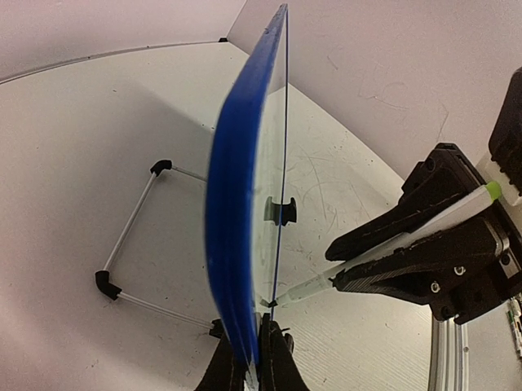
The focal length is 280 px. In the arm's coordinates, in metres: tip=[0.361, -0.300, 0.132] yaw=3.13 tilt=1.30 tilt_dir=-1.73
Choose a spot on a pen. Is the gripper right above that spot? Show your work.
Pen: pixel (468, 207)
Going straight down, the gripper lands at: (176, 372)
Gap right in the picture ≈ 0.082 m
Gap up in the picture ≈ 0.038 m
Picture right, in the arm's axes = (cos(yaw), sin(yaw)) = (cos(3.13), sin(3.13)) = (-1.000, 0.012)
Picture up, in the arm's axes = (-sin(yaw), cos(yaw)) = (-0.012, -1.000)
Move = gap right × picture right + gap up × picture up = 0.082 × (-1.000, 0.012) + 0.038 × (-0.012, -1.000) = (-0.082, -0.037) m
Goal = tip + move = (0.361, -0.300) + (-0.082, -0.037) = (0.279, -0.337) m
Distance to move = √((-0.082)² + (-0.037)²) = 0.090 m
Lined up (within 0.02 m)? 0.090 ≥ 0.02, so no
